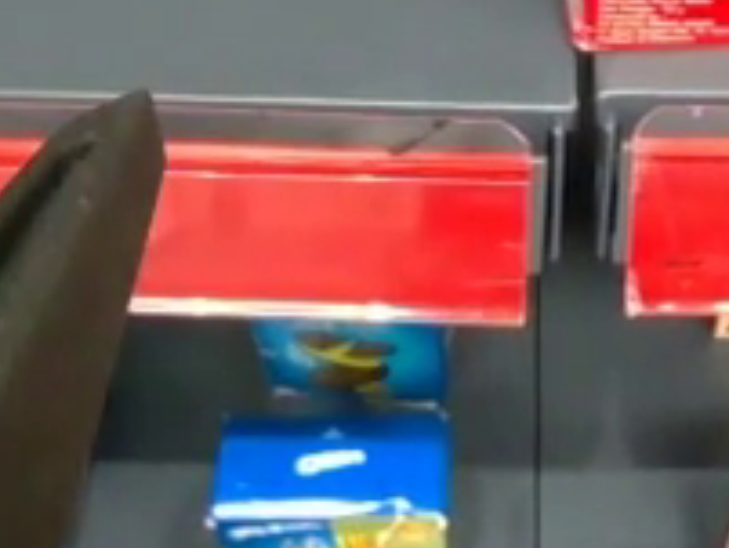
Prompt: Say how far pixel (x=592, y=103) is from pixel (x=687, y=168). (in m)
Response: ~0.026 m.

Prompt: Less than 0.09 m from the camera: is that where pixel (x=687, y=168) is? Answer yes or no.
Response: No.

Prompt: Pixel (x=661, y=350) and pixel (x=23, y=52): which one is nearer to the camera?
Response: Pixel (x=23, y=52).

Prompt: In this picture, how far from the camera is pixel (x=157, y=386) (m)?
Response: ~0.675 m.

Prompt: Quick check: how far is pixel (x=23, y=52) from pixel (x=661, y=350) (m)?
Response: ~0.467 m.

